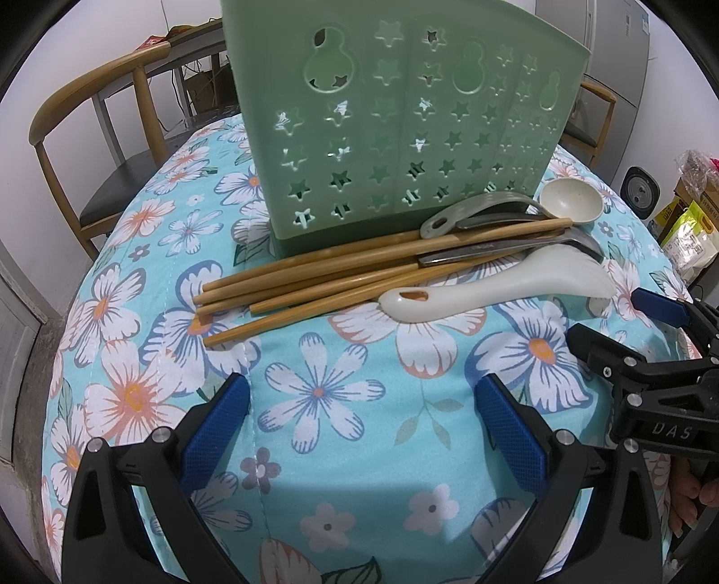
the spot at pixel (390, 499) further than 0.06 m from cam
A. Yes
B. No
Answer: A
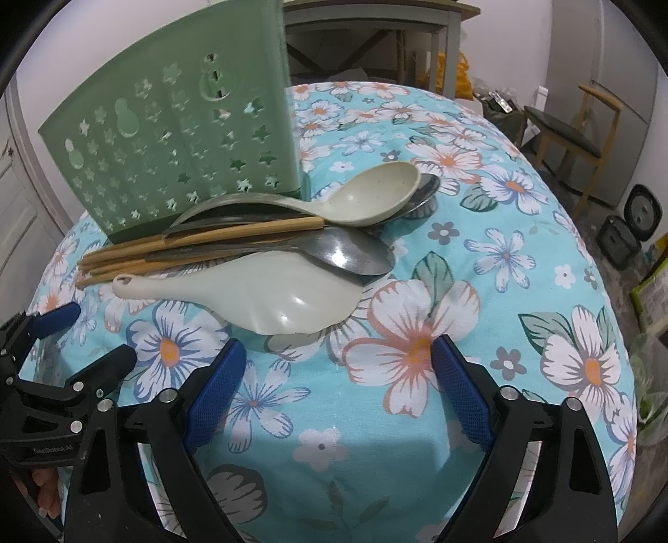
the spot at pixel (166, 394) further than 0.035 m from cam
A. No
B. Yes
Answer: B
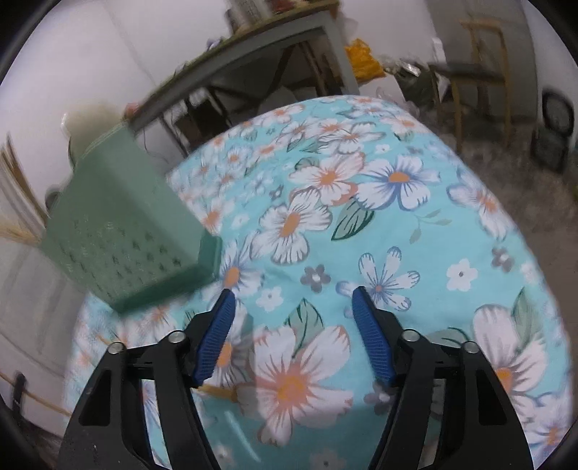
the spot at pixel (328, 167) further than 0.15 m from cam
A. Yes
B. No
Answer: A
